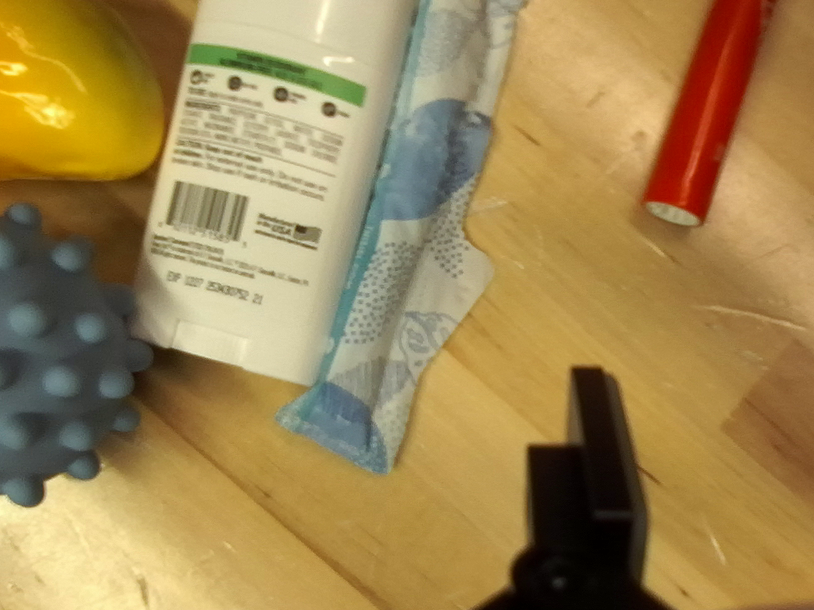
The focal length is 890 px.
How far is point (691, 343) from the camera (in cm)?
25.9
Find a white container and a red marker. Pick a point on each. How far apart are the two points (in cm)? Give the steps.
White container: pixel (298, 42), depth ≈ 22.6 cm
Red marker: pixel (682, 182), depth ≈ 24.3 cm
Difference in the image plane ≈ 10.6 cm
Depth difference = 24.3 - 22.6 = 1.7 cm
Total distance = sqrt(difference in the image plane^2 + depth difference^2) = sqrt(10.6^2 + 1.7^2) = 10.7 cm
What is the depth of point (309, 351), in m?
0.23
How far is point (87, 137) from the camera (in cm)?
22.2
